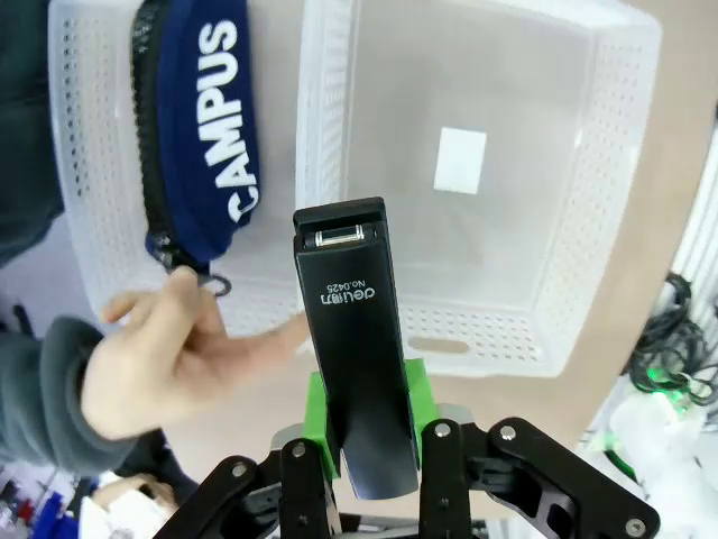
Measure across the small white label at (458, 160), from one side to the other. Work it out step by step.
True span ≈ 3.6 cm
Edge pixels: (437, 157), (482, 164)
Span in pixels = √((482 - 437)² + (164 - 157)²) = 46 px
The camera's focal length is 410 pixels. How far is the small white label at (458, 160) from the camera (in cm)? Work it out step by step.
Distance from the camera = focal length × true span / span in pixels = 410 × 3.6 / 46 = 32.1 cm
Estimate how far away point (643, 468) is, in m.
0.502
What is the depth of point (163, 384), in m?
0.180
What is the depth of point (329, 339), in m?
0.122
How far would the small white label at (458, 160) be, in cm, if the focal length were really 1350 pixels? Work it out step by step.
Distance from the camera = focal length × true span / span in pixels = 1350 × 3.6 / 46 = 105.7 cm
